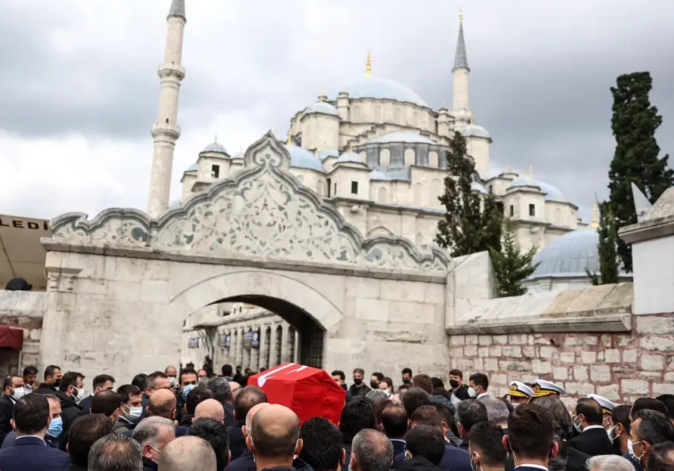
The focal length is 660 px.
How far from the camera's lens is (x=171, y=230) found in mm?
10709

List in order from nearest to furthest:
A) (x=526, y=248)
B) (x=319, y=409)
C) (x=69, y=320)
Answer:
(x=319, y=409)
(x=69, y=320)
(x=526, y=248)

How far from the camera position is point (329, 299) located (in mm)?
11474

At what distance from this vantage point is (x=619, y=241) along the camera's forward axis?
21596mm

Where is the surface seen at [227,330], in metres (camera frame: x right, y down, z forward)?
(-5.30, 4.58, 31.78)

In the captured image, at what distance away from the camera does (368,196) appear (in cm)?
4600

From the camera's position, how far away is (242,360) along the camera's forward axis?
2904 centimetres

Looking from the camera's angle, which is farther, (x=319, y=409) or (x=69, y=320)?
(x=69, y=320)

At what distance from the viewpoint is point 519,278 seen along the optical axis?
50.7 ft

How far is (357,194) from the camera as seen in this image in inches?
1786

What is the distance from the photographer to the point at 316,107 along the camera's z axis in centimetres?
5498

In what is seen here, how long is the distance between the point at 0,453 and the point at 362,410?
2042 millimetres

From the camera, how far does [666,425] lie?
3805mm

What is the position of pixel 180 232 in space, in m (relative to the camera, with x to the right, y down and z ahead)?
(-2.55, -0.05, 10.75)

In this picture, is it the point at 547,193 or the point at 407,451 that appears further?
the point at 547,193

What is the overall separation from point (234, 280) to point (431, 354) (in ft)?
12.4

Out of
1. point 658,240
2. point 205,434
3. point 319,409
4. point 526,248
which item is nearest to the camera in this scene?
point 205,434

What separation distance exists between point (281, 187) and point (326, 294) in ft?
6.59

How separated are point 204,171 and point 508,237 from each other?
36272 millimetres

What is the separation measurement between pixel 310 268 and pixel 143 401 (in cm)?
515

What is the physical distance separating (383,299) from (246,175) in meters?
3.26

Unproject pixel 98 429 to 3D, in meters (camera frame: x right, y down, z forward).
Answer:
(-1.17, 0.95, 3.22)

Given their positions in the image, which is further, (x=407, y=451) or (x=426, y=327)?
(x=426, y=327)
